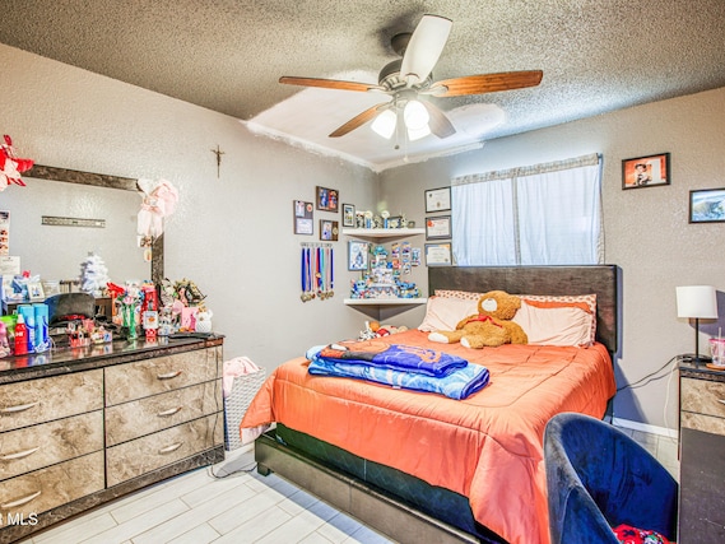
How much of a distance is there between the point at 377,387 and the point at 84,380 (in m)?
1.52

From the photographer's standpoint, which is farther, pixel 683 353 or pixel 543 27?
pixel 683 353

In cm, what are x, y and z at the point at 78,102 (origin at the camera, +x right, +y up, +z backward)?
(-180, 107, -244)

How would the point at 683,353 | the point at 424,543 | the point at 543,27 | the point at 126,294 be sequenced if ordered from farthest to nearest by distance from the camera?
the point at 683,353
the point at 126,294
the point at 543,27
the point at 424,543

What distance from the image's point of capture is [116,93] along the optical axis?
8.53ft

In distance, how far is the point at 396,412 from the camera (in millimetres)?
1831

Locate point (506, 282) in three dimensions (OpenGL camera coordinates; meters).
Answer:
(1.38, -0.10, -3.77)

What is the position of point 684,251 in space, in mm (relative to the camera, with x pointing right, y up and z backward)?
(2461, 156, -3018)

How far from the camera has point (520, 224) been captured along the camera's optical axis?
12.3 ft

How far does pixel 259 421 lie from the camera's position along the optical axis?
2373 millimetres

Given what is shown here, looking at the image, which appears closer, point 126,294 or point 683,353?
point 126,294

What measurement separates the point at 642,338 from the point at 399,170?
295 centimetres

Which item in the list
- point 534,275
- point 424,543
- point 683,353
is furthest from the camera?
point 534,275

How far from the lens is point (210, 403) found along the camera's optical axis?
8.35ft

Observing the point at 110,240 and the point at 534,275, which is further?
the point at 534,275

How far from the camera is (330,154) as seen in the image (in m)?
4.19

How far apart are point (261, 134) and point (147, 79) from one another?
3.40ft

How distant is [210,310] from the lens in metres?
3.05

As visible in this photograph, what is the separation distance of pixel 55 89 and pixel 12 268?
3.63 feet

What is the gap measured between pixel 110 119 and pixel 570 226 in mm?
3700

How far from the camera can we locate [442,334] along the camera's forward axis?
3259 mm

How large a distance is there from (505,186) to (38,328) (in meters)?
3.79

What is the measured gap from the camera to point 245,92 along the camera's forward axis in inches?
110
